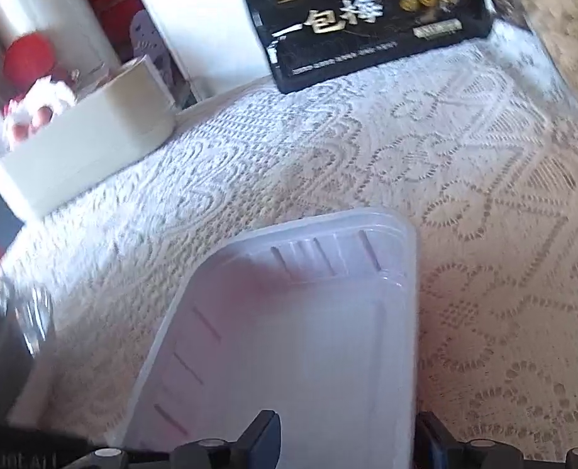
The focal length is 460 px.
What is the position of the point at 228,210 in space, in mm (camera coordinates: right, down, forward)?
(-45, -19, 348)

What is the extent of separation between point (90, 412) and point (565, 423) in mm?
241

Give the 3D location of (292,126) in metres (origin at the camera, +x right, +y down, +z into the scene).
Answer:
(0.002, -0.098, 0.419)

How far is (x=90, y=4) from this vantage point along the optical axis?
154.8cm

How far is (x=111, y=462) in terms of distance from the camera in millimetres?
79

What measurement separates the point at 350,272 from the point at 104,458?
0.141 m

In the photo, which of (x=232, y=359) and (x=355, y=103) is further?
(x=355, y=103)

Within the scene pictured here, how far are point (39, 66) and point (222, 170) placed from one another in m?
1.362

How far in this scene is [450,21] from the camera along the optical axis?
0.431 meters

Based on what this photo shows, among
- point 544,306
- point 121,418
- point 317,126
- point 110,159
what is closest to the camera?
point 544,306

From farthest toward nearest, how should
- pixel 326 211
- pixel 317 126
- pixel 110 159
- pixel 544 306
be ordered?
pixel 110 159
pixel 317 126
pixel 326 211
pixel 544 306

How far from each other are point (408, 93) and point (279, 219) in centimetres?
16.7

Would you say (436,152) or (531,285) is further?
(436,152)

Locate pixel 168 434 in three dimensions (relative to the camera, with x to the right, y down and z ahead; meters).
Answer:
(-0.048, 0.074, 0.163)

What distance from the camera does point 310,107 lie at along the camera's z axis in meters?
0.445

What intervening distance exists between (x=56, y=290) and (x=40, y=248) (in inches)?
5.14

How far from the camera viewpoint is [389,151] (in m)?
0.321

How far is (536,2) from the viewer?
0.769 ft

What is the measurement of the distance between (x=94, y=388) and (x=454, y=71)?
0.370 metres

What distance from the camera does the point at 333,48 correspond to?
46.8 centimetres

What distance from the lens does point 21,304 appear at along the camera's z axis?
26.3 centimetres

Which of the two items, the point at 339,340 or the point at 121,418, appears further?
the point at 121,418

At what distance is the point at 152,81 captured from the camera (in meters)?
0.522
